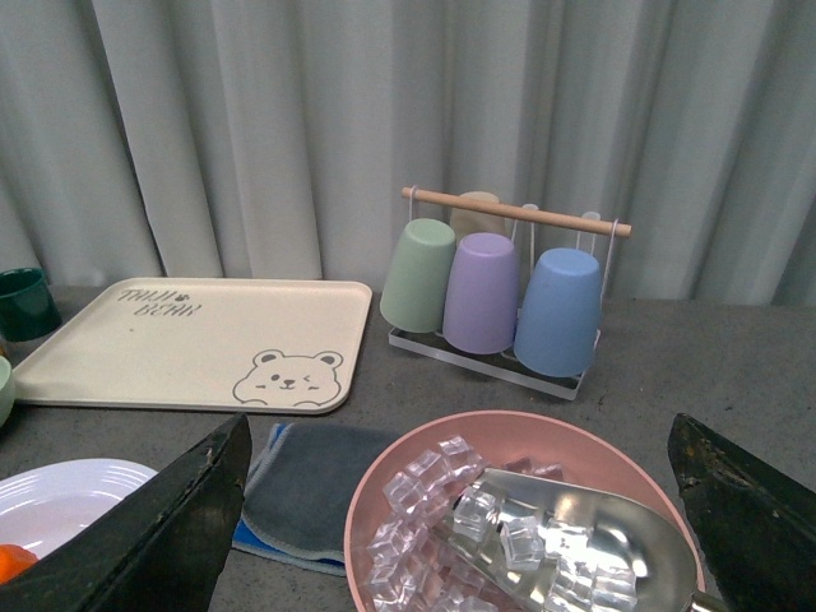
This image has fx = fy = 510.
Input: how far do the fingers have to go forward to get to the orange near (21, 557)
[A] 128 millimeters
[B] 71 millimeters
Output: [A]
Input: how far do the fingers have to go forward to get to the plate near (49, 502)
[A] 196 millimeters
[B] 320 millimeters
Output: [A]
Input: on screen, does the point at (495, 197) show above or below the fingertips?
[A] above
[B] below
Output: [A]
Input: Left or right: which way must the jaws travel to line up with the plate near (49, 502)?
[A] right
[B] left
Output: [B]
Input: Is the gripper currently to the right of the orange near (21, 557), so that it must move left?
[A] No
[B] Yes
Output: [B]
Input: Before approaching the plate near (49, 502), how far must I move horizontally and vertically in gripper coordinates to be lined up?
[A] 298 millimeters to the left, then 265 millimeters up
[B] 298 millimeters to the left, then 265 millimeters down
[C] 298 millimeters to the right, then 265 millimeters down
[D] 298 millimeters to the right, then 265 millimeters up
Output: [B]
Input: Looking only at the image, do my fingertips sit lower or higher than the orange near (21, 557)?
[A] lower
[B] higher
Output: [B]
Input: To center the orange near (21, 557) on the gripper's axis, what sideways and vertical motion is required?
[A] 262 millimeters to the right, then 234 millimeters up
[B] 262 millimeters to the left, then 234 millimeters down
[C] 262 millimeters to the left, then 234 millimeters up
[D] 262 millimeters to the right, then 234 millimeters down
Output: [B]
